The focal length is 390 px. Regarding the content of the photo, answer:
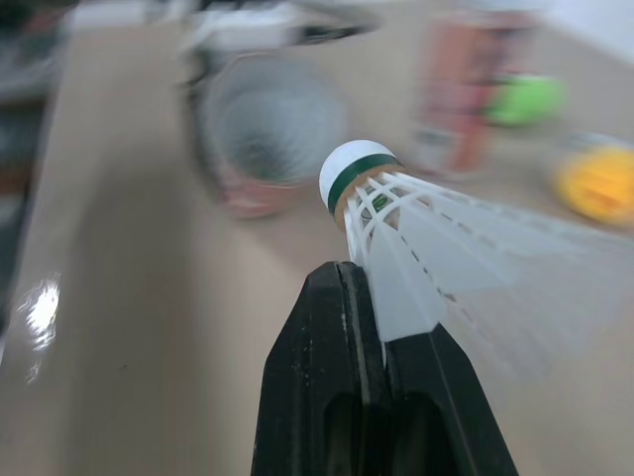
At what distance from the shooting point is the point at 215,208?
1.031 feet

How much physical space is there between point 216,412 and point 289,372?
0.172m

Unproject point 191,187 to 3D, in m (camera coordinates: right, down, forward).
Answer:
(-0.107, -0.044, 0.331)

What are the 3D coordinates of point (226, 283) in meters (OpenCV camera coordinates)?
(-0.062, 0.030, 0.267)

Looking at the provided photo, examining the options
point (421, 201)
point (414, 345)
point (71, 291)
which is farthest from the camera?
point (71, 291)

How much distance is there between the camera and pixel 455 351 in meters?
0.062

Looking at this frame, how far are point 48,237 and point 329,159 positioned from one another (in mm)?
269

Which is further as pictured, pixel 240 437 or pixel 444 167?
pixel 444 167

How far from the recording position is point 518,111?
1.261 ft

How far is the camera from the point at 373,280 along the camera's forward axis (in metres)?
0.074

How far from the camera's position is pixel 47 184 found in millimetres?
334

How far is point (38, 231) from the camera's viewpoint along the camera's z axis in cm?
29.5

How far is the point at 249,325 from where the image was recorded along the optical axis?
0.804 feet

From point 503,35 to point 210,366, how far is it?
285 mm

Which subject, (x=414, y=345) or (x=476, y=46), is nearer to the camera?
(x=414, y=345)

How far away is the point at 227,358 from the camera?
0.229 metres

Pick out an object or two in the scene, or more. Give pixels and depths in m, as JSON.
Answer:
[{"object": "green-banded cork", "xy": [355, 174], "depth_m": 0.111}]

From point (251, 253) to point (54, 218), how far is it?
0.535 ft
